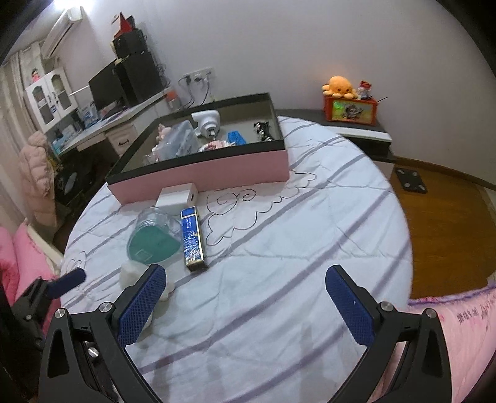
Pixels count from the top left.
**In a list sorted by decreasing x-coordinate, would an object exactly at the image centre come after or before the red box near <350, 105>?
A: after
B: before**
A

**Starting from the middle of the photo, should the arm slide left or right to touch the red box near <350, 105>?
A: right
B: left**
A

